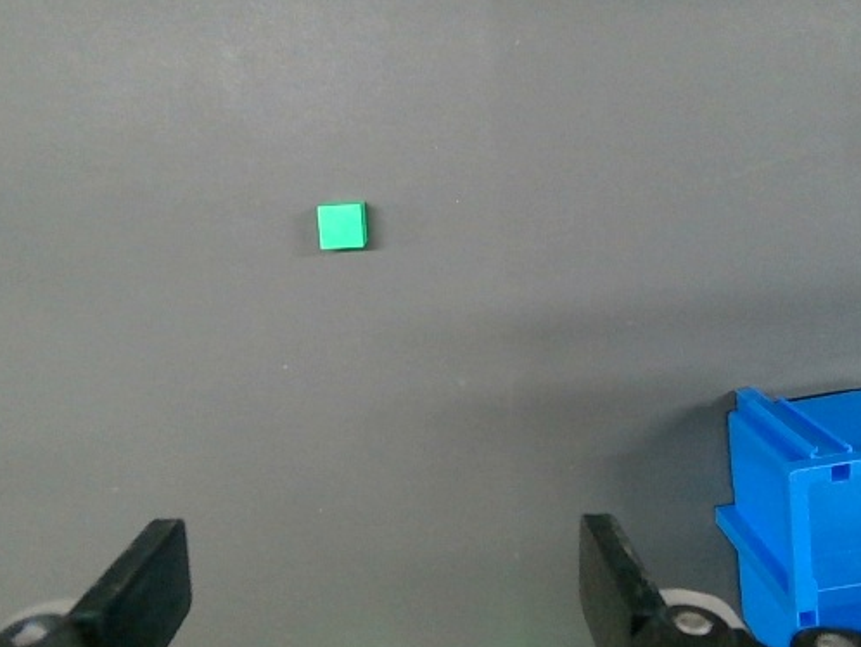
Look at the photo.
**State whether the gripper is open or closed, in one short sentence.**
The gripper is open.

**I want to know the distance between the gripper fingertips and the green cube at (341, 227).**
0.409 metres

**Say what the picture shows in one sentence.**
A small green cube sits on a plain gray surface, with a blue plastic bin at the lower right and two black gripper fingers at the bottom edge.

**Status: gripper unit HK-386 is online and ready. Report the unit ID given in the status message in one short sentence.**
The unit ID is HK-386.

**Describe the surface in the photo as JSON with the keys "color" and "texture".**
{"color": "gray", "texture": "mostly smooth and plain, with a few tiny specks"}

